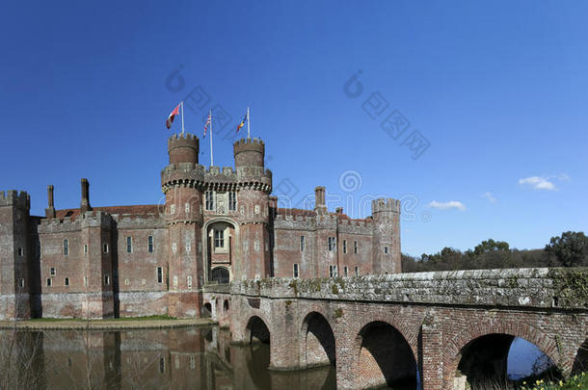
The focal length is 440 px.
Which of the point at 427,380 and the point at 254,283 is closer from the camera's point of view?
the point at 427,380

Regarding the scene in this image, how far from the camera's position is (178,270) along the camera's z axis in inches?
1636

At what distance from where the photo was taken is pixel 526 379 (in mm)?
14695

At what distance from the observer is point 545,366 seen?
17734 mm

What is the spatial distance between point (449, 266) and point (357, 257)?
111 feet

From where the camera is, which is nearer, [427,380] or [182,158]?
[427,380]

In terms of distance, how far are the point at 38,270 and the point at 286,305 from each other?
120 ft

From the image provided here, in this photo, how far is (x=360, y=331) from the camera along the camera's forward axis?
54.8 ft

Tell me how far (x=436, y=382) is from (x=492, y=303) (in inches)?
129

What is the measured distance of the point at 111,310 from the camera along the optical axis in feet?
142

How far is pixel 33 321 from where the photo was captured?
42281 millimetres

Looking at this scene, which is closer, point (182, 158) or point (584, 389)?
point (584, 389)

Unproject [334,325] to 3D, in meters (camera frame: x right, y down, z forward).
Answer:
(1.65, 5.37, 18.03)

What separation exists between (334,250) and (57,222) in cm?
3008

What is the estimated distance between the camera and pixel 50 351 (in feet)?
94.1

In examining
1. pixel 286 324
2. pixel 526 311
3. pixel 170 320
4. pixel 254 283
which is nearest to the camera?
pixel 526 311

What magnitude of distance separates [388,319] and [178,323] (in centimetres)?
2696

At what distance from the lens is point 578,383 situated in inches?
307

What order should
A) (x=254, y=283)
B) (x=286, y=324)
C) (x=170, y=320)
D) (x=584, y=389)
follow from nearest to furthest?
1. (x=584, y=389)
2. (x=286, y=324)
3. (x=254, y=283)
4. (x=170, y=320)

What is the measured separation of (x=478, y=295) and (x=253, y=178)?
108ft

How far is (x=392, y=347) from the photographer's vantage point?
61.4 feet

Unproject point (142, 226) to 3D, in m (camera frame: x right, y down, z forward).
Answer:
(-15.91, 3.33, 45.81)

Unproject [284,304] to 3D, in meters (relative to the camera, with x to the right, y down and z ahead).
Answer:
(-0.46, 5.50, 21.89)
